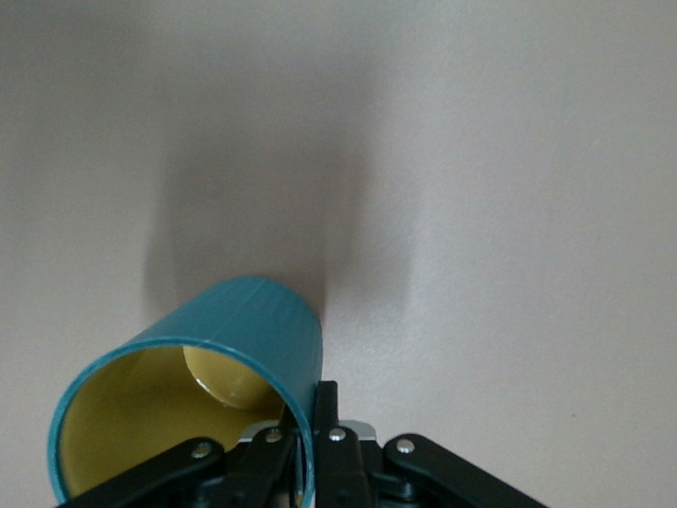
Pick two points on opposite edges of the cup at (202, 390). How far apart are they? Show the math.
True size ≈ 7.6 cm
Edges: (66, 388), (314, 392)
Size in the image = √((314 - 66)² + (392 - 388)²) = 248 px
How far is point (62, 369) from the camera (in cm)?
21.4
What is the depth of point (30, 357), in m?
0.21
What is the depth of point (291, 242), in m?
0.21
